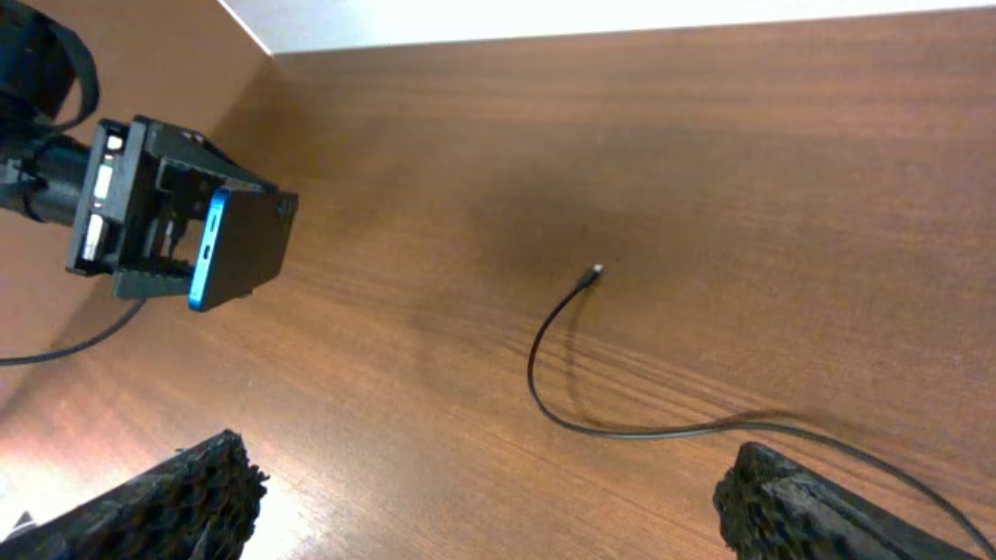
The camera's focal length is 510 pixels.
sideways offset of the phone @ column 251, row 215 from fingertips: Left: 6.1 inches
end effector approach distance the phone @ column 251, row 215: 9.2 inches
